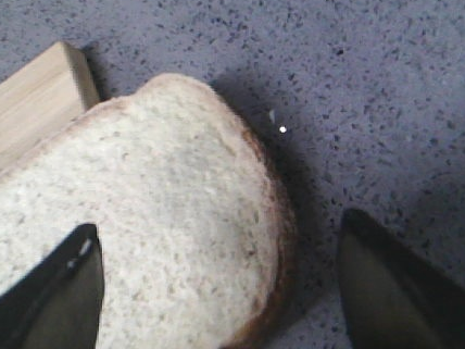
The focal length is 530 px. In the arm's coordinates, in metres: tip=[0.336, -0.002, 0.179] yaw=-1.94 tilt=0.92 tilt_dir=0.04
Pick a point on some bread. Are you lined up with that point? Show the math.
Bread: at (160, 165)
Where the gripper would land if it went straight down: (301, 283)
Error right in the image ≈ -0.044 m
Error up in the image ≈ 0.042 m
Image right, in the arm's axes = (cos(yaw), sin(yaw)) = (cos(-1.94), sin(-1.94)) = (-0.361, -0.933)
Image up, in the arm's axes = (-sin(yaw), cos(yaw)) = (0.933, -0.361)
Move = error right · image right + error up · image up = -0.044 · (-0.361, -0.933) + 0.042 · (0.933, -0.361) = (0.055, 0.026) m
Target = tip + move = (0.336, -0.002) + (0.055, 0.026) = (0.391, 0.024) m
Distance to move = √(0.055² + 0.026²) = 0.061 m
Lined up (within 0.02 m)? 0.061 ≥ 0.02, so no
